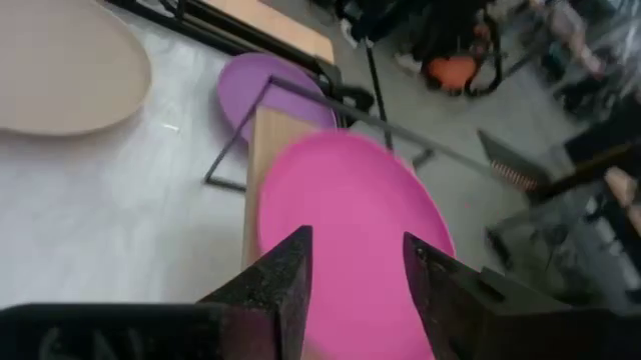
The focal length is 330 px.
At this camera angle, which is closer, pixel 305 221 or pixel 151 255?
pixel 305 221

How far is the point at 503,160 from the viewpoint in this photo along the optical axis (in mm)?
3034

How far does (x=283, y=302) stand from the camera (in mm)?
65

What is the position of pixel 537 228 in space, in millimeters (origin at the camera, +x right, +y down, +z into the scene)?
(1522, 333, 2272)

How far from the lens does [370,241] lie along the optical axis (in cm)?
25.7

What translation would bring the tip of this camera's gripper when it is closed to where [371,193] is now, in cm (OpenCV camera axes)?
(3.2, -0.8, 17.1)

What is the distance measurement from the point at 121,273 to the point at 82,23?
0.955 feet

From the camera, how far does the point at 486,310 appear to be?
0.059 meters

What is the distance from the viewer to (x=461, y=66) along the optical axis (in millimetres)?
2805

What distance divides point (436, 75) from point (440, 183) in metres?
1.166

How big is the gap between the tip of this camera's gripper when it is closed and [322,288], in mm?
114

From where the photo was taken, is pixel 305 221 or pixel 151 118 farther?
pixel 151 118

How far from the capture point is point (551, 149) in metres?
4.062

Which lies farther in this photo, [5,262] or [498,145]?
[498,145]

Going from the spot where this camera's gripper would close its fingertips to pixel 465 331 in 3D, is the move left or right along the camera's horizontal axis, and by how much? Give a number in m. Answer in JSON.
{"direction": "right", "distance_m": 0.019}

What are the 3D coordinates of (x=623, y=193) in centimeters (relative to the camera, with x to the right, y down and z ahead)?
(165.3, 6.6, 175.9)

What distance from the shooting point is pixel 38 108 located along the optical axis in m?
0.309

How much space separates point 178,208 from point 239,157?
4.10 inches

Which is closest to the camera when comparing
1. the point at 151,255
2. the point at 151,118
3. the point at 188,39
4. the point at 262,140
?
the point at 262,140

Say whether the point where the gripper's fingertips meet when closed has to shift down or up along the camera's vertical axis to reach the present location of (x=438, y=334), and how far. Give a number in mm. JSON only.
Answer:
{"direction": "down", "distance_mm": 19}

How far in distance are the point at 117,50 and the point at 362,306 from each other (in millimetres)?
392

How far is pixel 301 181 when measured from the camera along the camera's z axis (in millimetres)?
239

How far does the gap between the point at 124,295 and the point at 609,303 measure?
2267mm

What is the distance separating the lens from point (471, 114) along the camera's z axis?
311.6 centimetres

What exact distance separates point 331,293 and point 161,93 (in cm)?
32.7

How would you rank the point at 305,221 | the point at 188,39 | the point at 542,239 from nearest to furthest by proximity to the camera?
1. the point at 305,221
2. the point at 188,39
3. the point at 542,239

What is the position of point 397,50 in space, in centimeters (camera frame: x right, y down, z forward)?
(66.0, -115.7, 284.7)
